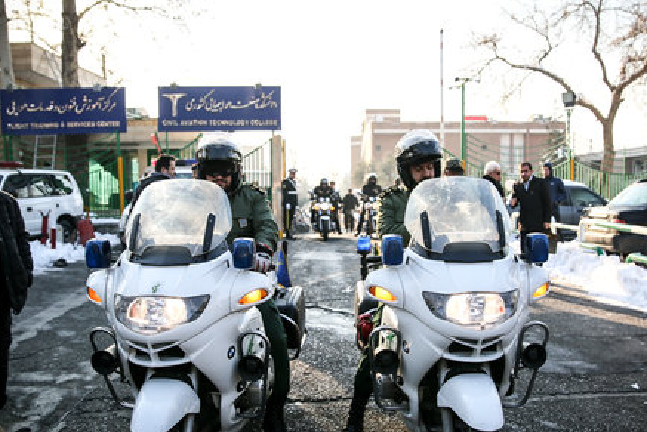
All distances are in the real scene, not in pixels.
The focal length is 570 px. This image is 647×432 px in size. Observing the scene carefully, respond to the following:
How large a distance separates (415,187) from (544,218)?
22.3 feet

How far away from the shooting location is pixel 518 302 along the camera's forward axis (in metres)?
2.69

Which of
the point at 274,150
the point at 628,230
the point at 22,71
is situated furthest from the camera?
the point at 22,71

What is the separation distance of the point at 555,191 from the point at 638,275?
3.44 meters

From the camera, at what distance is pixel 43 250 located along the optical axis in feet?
40.4

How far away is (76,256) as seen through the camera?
41.5ft

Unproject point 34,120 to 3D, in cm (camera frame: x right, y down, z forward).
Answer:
(-927, -305, 1893)

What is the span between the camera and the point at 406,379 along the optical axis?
9.47 feet

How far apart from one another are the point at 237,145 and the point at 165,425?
199 cm

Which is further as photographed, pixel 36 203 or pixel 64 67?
pixel 64 67

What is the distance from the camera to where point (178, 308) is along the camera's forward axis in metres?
2.66

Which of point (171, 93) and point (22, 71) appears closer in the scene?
point (171, 93)

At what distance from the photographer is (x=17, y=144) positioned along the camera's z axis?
20209 mm

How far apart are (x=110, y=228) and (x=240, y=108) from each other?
555 centimetres

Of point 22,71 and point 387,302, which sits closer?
point 387,302

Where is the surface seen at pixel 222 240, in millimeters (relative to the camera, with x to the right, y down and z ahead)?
(-548, 136, 3131)

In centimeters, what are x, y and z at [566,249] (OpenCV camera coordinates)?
(487, 67, 1108)

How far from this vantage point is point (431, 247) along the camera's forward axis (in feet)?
9.54

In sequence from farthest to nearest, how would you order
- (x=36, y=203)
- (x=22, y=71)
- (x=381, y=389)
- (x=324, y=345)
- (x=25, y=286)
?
1. (x=22, y=71)
2. (x=36, y=203)
3. (x=324, y=345)
4. (x=25, y=286)
5. (x=381, y=389)

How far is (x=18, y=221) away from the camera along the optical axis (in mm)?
4142

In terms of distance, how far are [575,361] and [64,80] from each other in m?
19.3

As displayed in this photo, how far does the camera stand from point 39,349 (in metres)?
5.72

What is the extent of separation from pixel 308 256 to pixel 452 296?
34.1 ft
